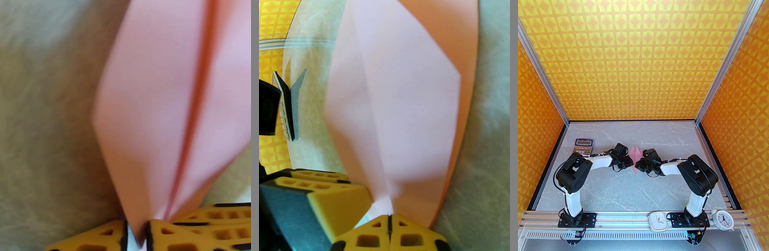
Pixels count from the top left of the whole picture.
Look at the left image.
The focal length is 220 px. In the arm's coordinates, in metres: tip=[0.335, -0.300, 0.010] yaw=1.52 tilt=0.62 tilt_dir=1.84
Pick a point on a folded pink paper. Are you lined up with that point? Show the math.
Folded pink paper: pixel (157, 88)
Where the gripper would land if lowered vertically: (119, 216)
Error right in the image ≈ 0.012 m
Error up in the image ≈ 0.058 m
Image right, in the arm's axes = (cos(yaw), sin(yaw)) = (cos(1.52), sin(1.52)) = (0.051, 0.999)
Image up, in the arm's axes = (-sin(yaw), cos(yaw)) = (-0.999, 0.051)
Move = error right × image right + error up × image up = 0.012 × (0.051, 0.999) + 0.058 × (-0.999, 0.051) = (-0.057, 0.015) m
New position = tip + move = (0.335, -0.300) + (-0.057, 0.015) = (0.278, -0.285) m
Distance to move = √((-0.057)² + 0.015²) = 0.059 m
Lined up (within 0.02 m)? 0.059 ≥ 0.02, so no
